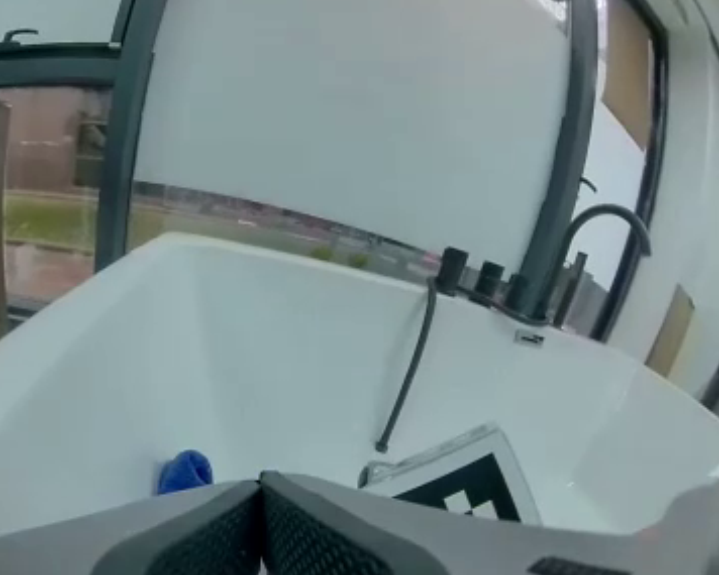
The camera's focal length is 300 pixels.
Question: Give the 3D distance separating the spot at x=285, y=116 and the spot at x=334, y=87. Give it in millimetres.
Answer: Around 167 millimetres, point to point.

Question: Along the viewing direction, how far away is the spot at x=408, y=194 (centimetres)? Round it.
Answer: Its depth is about 102 centimetres.

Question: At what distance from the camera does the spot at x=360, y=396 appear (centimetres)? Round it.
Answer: Roughly 49 centimetres from the viewpoint.

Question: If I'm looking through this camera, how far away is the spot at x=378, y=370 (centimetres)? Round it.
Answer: Close to 50 centimetres.

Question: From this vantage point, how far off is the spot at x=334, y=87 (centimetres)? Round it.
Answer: Around 84 centimetres.

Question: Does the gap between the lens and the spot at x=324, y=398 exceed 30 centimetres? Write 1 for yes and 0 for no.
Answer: 1

